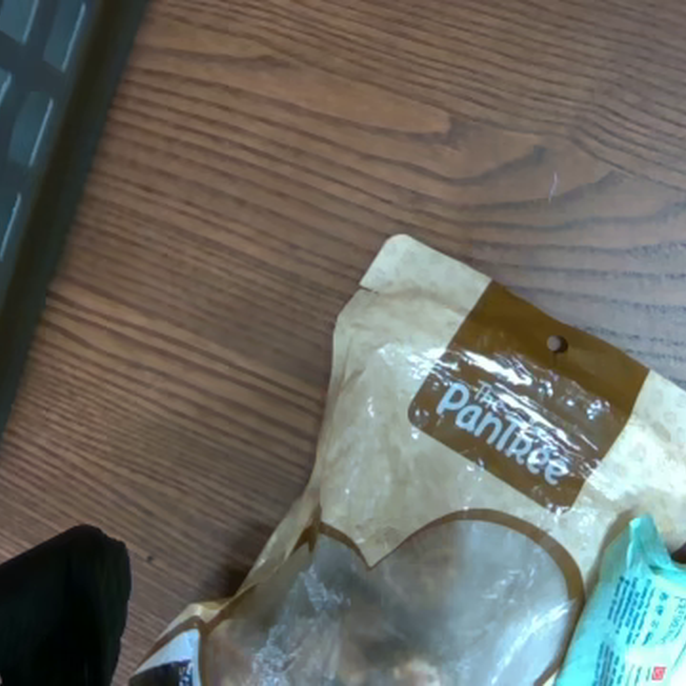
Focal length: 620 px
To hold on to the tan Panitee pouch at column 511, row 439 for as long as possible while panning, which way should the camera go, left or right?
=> Right.
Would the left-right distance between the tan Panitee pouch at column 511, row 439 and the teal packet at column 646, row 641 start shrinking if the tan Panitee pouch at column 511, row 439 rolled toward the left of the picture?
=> No.
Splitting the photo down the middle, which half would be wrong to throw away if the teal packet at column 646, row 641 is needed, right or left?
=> Right.
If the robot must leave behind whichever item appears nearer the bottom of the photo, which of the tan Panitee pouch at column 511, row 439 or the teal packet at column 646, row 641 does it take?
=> The tan Panitee pouch.
